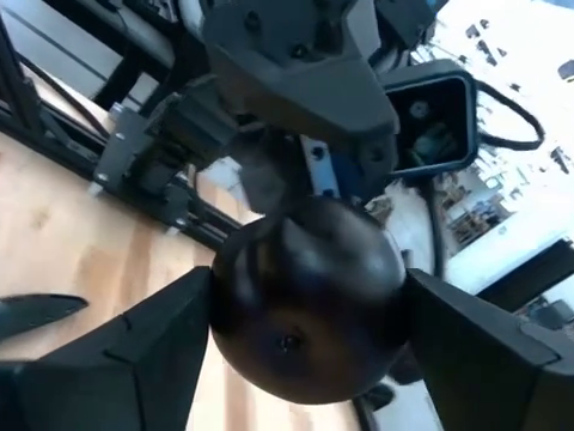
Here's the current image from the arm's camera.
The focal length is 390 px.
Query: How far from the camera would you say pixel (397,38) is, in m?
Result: That's 0.228 m.
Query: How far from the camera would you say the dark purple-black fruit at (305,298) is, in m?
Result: That's 0.094 m.
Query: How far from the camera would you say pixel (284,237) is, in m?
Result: That's 0.098 m.
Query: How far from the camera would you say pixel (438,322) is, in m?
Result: That's 0.087 m.
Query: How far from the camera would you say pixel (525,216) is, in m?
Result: That's 4.804 m.
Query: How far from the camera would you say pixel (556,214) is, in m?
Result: That's 4.659 m.
